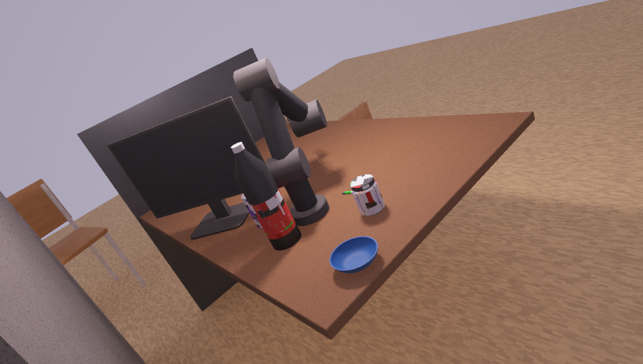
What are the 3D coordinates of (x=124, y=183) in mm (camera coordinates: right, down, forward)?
(-890, 5, 1814)

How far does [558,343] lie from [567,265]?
1.128 feet

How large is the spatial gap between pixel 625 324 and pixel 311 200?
3.277ft

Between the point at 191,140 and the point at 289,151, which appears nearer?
the point at 289,151

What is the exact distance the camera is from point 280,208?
1065mm

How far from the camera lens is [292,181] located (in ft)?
3.72

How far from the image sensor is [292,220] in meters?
1.10

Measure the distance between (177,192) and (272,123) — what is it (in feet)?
1.70

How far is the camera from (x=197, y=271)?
6.776ft

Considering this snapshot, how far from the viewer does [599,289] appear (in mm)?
1317

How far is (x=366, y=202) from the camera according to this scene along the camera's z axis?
105.2cm

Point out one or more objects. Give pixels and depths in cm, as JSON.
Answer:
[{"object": "bowl", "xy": [354, 255], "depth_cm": 94.8}, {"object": "bottle", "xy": [265, 199], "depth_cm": 103.8}, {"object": "monitor", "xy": [190, 164], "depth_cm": 134.4}, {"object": "jar", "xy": [367, 195], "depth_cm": 104.2}]

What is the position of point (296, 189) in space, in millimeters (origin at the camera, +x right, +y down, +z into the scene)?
(-70, 21, 1143)

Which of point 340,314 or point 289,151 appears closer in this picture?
point 340,314

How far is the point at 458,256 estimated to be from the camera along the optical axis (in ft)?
5.60

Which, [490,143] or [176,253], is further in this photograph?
[176,253]

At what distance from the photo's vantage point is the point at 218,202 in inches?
55.69

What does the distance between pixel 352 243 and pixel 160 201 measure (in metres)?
0.82
